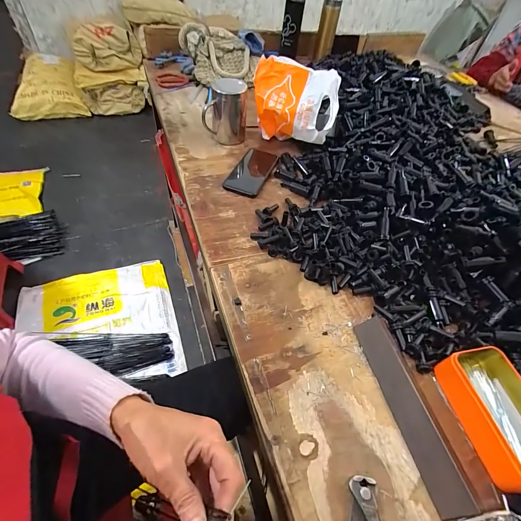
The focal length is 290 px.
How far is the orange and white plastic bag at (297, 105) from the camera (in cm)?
68.6
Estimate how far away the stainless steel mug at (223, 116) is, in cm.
69.4
